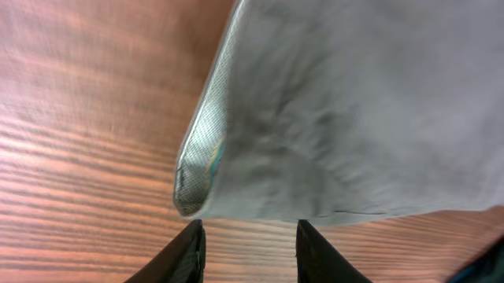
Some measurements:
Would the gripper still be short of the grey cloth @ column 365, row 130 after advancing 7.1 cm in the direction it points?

yes

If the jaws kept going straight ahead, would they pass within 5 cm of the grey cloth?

no

